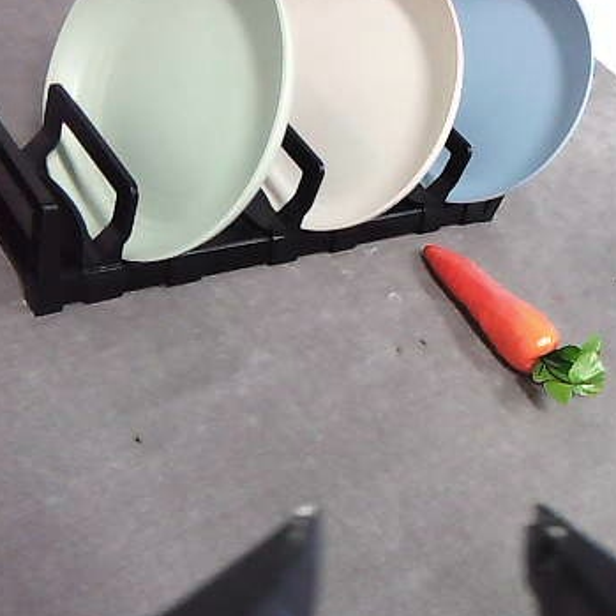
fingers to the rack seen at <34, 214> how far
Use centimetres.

36.1 cm away.

